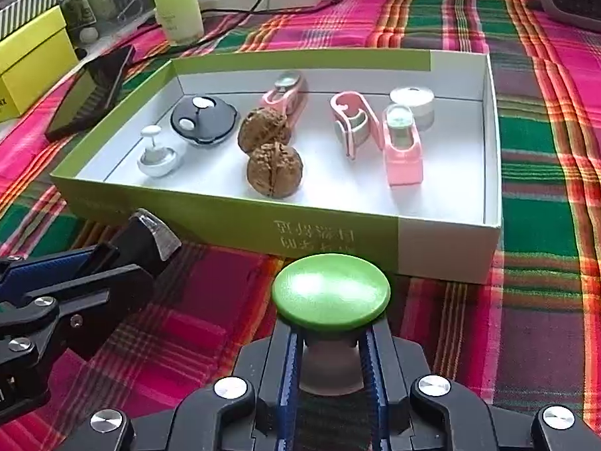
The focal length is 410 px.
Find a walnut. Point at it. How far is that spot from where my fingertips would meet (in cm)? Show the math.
Where the fingertips would meet: pixel (328, 319), depth ≈ 12.9 cm
Walnut: pixel (275, 166), depth ≈ 19.8 cm
Ahead = object depth - fingertip depth = 19.8 - 12.9 = 6.9 cm
Right of the fingertips ≈ -2.5 cm
Down from the fingertips ≈ -5.6 cm
Straight-line distance = √(ahead² + right² + down²) = √(6.9² + (-2.5)² + (-5.6)²) = 9.2 cm
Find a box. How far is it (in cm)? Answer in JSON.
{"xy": [440, 229], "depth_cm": 14.2}
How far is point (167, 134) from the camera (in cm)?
27.9
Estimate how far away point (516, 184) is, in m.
0.20
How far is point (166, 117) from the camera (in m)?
0.30
